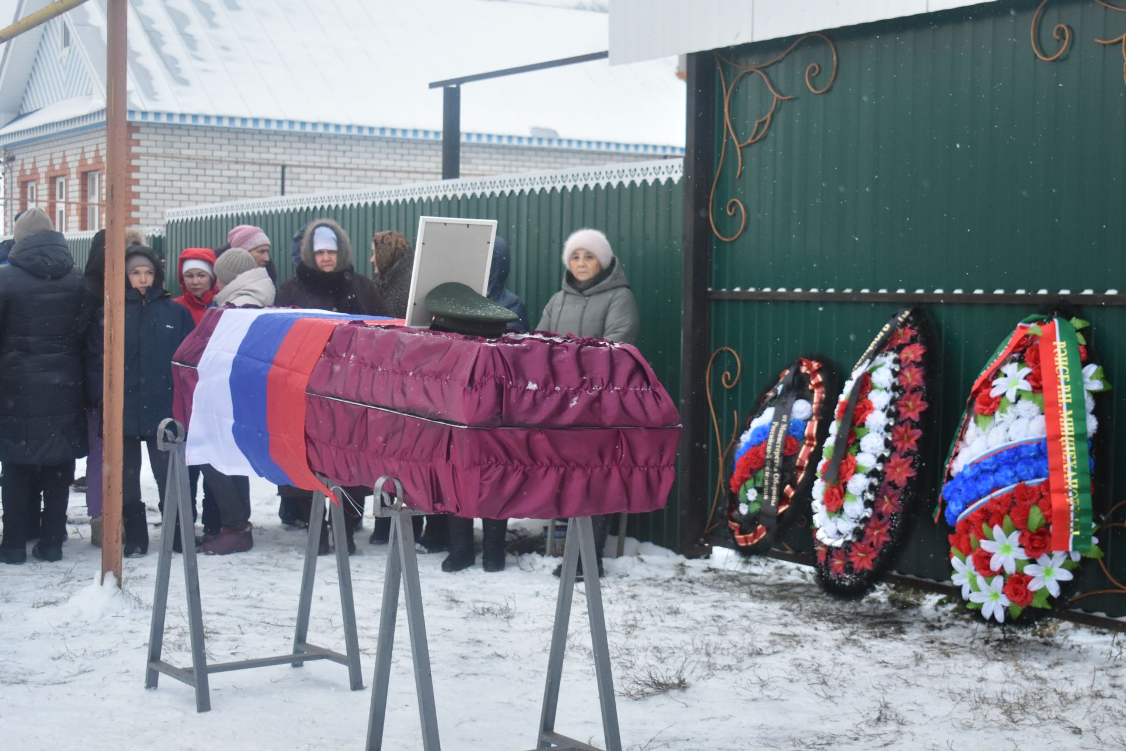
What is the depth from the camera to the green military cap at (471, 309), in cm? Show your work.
Edge pixels: (424, 303), (518, 317)
Actual span across the view ≈ 26.3 cm
Span in the image = √((518 − 424)² + (317 − 303)²) = 95 px
Focal length ≈ 1370 px
Distance = focal length × actual span ÷ span in the image = 1370 × 26.3 ÷ 95 = 379.3 cm
